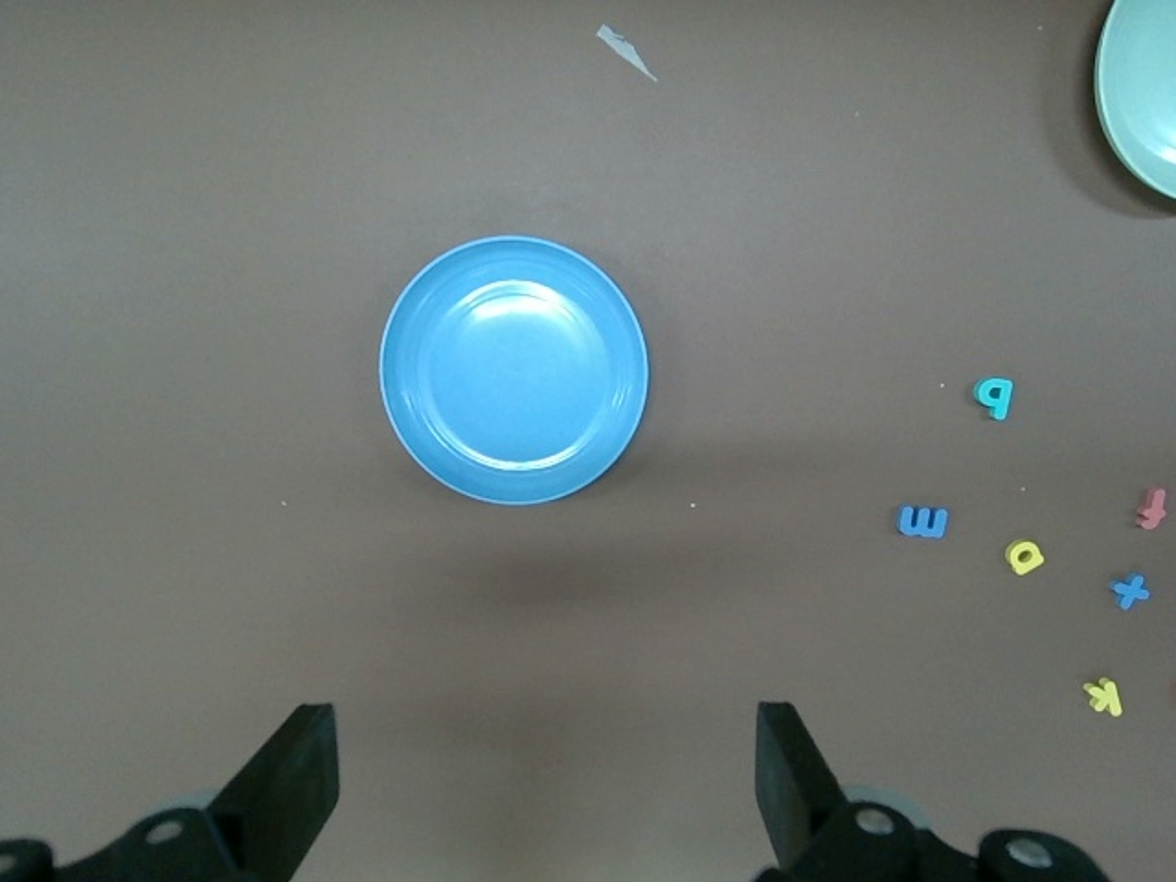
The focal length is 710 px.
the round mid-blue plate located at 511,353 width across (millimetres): 197
